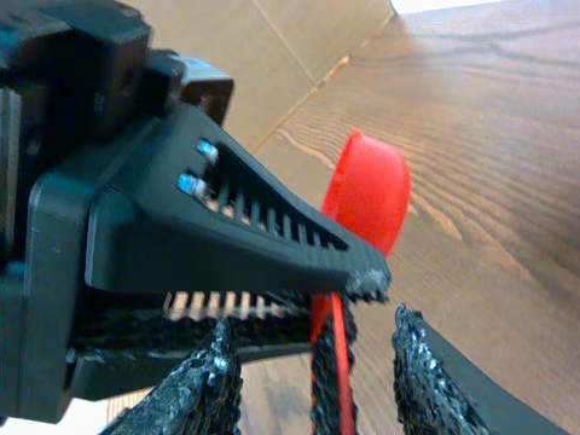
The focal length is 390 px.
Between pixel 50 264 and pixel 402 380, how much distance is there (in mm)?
71

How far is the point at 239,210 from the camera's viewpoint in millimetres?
107

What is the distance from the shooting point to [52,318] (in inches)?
3.07

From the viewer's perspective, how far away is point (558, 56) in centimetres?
40.2

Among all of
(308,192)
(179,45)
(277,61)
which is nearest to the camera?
(308,192)

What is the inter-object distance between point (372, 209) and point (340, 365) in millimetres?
70

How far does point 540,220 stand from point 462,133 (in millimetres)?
156

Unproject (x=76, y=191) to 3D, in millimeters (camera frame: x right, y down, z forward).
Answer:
(-36, -4, 67)

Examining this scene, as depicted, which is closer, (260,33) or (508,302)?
(508,302)

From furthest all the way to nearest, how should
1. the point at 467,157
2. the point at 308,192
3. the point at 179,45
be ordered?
the point at 179,45 > the point at 308,192 > the point at 467,157

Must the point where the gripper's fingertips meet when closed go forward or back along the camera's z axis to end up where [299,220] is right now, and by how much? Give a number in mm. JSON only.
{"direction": "forward", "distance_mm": 20}

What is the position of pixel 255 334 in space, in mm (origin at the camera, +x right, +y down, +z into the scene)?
(-10, 33, 111)

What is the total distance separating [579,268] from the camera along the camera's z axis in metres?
0.259

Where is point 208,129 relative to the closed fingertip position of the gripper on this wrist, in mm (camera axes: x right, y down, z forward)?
(-26, -60, 19)

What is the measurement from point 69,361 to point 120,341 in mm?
11

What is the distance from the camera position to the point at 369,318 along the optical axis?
1.134 ft

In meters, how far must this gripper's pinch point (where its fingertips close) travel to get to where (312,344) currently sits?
0.013

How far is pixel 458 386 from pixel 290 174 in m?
0.557

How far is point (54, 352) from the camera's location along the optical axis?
0.272 feet

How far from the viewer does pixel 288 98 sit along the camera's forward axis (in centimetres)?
76.1

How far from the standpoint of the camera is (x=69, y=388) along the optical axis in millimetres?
91

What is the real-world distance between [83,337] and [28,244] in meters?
0.032

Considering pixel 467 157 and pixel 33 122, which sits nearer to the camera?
pixel 33 122

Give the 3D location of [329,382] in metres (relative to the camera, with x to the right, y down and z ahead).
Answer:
(0.009, 0.038, 0.091)

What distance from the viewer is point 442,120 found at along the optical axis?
45.9 centimetres

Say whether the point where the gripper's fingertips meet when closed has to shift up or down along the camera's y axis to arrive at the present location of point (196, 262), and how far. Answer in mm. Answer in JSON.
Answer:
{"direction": "up", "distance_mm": 25}

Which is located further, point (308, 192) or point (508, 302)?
point (308, 192)
